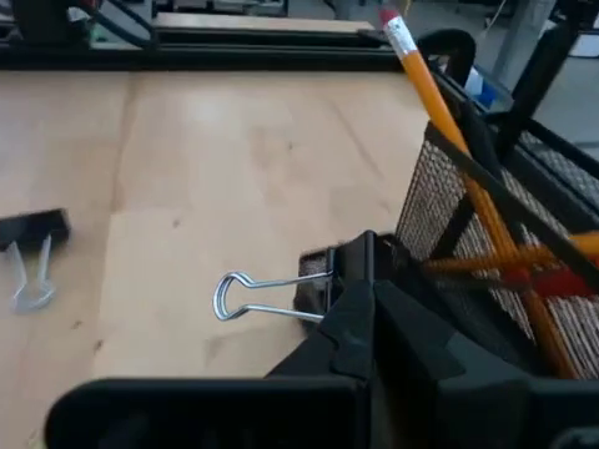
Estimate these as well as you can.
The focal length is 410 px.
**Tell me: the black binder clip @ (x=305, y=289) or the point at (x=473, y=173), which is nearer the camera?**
The point at (x=473, y=173)

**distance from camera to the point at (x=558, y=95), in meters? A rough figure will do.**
2.70 m

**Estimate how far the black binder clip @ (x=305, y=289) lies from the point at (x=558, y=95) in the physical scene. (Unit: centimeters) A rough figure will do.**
324 cm

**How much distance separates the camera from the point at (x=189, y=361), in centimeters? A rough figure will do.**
18 cm

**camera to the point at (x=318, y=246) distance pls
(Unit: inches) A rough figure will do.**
10 in

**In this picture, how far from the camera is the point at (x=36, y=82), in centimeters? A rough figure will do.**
37 cm

